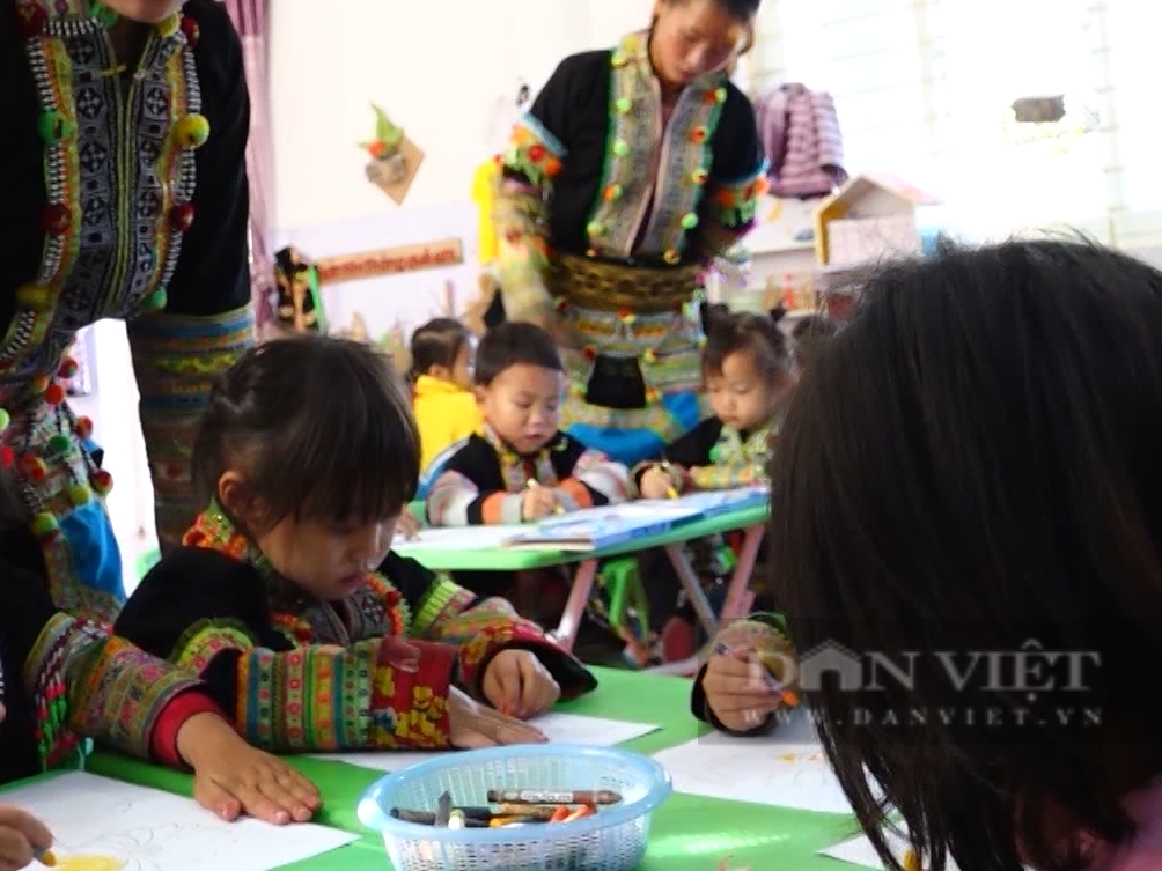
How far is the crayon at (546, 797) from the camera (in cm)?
115.0
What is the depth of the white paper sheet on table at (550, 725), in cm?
146.8
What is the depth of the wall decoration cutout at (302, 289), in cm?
441.4
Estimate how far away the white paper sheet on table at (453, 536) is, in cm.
309.8
